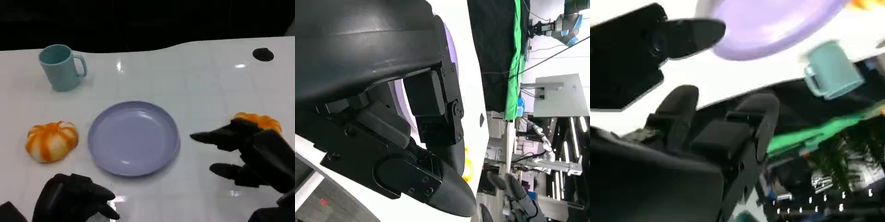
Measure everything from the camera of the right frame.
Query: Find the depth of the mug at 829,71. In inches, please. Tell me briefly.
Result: The estimated depth of the mug at 829,71 from the camera is 20.1 in.
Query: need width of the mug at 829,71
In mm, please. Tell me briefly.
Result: The mug at 829,71 is approximately 94 mm in width.
